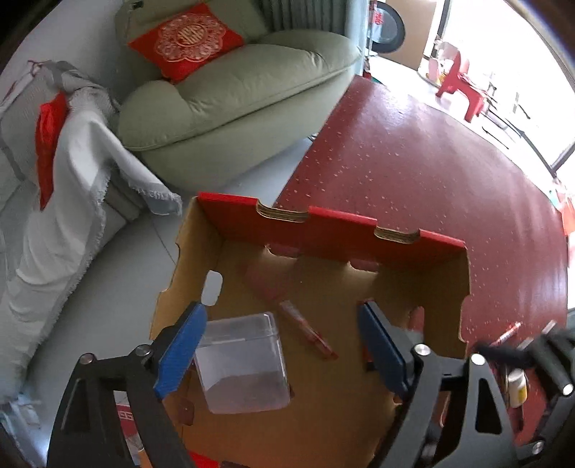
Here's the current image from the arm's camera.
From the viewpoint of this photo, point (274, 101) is 633mm away.
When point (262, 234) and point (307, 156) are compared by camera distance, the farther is point (307, 156).
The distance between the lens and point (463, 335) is 189mm.
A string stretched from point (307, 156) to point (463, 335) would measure 317mm.
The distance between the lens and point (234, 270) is 232mm.
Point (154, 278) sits 782mm from the camera.
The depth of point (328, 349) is 199mm.
